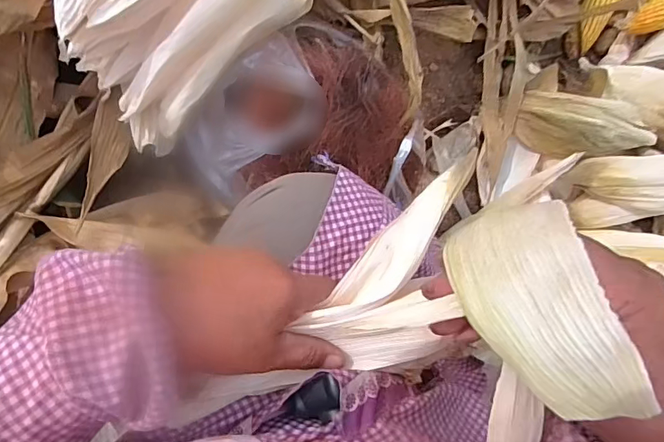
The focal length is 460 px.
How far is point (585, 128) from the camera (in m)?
0.69
